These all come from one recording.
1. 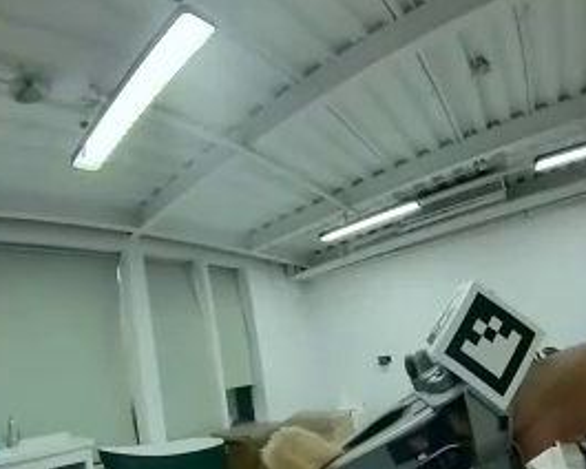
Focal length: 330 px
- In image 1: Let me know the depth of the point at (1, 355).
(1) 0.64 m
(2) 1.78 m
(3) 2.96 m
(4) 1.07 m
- 2
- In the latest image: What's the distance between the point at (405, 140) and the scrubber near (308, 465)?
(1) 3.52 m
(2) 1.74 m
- 1
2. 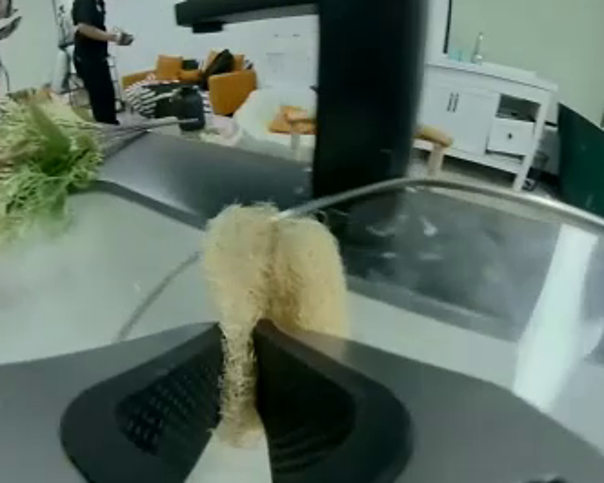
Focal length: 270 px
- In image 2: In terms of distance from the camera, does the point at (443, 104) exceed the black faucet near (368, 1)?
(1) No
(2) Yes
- 2
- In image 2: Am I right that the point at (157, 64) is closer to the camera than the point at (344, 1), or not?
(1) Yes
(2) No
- 2
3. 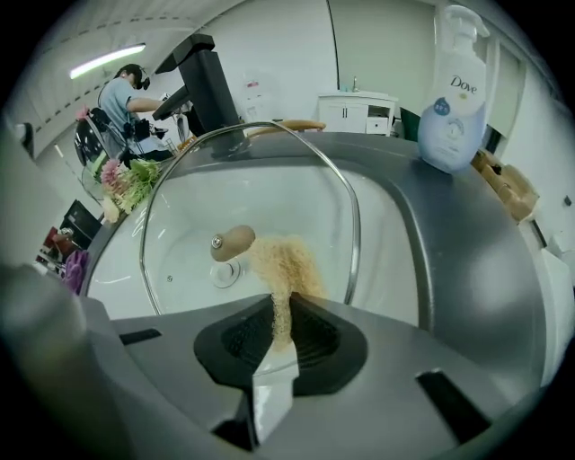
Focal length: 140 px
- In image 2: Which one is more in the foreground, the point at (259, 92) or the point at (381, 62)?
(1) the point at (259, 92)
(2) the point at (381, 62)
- 2
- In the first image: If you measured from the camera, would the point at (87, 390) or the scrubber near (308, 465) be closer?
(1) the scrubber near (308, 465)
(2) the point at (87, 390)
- 1
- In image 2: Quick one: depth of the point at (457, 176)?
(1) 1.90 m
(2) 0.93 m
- 1
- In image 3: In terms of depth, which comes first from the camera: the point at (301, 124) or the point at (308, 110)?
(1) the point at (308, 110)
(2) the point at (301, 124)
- 2
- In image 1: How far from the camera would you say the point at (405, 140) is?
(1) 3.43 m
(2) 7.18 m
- 1
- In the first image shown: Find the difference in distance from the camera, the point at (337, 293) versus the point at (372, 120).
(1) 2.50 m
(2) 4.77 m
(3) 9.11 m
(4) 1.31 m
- 1
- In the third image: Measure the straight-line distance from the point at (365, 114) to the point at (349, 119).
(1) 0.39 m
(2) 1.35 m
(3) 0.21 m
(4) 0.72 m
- 3
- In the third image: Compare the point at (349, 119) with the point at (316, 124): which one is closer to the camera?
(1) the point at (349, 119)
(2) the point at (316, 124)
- 2
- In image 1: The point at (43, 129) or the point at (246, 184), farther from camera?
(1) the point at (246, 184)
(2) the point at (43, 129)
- 1
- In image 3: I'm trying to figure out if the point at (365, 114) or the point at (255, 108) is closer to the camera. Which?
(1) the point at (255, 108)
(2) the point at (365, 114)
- 2
